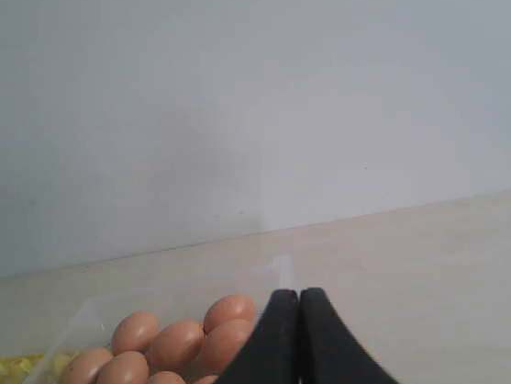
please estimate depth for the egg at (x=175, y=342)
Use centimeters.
44 centimeters

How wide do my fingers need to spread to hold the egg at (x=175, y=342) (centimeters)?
4 centimeters

